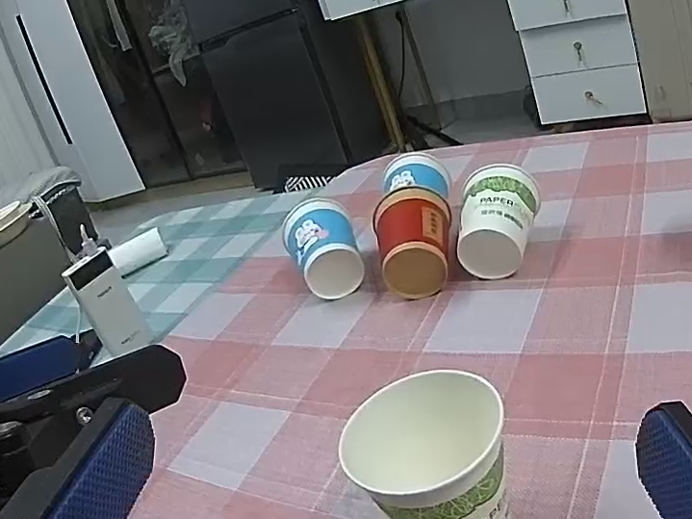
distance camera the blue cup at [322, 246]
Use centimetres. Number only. 51.7
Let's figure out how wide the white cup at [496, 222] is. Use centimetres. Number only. 6.1
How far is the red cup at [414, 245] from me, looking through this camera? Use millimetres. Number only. 480
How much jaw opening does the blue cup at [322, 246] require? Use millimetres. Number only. 60
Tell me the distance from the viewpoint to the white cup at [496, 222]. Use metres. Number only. 0.468
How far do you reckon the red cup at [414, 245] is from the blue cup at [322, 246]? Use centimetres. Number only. 8.6
